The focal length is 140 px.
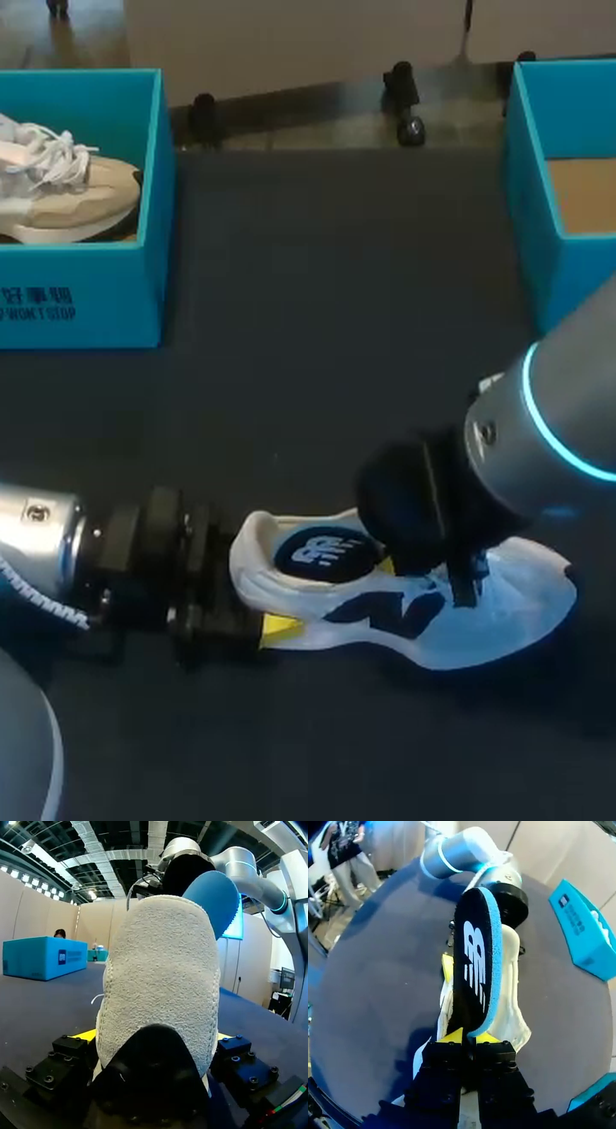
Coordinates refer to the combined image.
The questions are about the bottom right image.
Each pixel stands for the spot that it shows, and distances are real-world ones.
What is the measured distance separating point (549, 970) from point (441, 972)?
25.0 centimetres

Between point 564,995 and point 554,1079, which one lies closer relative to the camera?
point 554,1079

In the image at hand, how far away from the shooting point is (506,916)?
17.3 cm

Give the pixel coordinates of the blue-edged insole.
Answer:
(477, 949)

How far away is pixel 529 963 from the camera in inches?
10.69

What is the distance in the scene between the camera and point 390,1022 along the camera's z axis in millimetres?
181

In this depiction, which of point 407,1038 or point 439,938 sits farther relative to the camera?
point 439,938

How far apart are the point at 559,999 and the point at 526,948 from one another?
0.145 metres

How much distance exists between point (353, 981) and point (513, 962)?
10.47 inches

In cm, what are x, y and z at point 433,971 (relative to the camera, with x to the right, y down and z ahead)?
(-4.9, -0.6, 22.7)

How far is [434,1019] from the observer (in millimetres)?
196

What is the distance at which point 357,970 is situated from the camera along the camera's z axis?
0.200 m

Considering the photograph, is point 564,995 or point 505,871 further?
point 564,995

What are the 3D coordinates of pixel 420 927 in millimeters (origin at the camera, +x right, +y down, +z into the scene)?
(-86, -98, 259)

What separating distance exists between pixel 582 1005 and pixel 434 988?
39.1 cm

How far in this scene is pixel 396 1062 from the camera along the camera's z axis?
0.157 meters

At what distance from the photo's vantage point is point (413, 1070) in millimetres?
157

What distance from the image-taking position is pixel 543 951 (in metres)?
0.298
